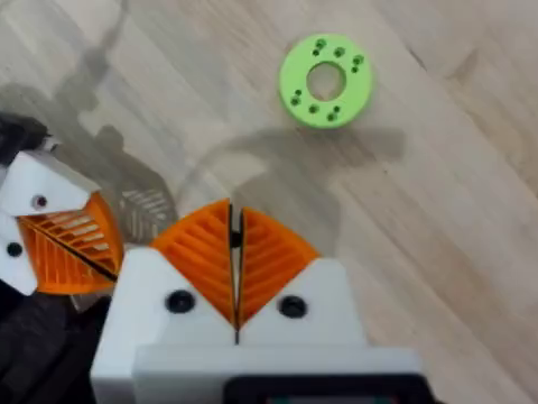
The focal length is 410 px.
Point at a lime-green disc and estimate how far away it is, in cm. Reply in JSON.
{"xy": [324, 48], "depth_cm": 38.4}
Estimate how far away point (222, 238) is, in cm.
17.5
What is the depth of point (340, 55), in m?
0.393
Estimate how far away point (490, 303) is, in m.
0.426
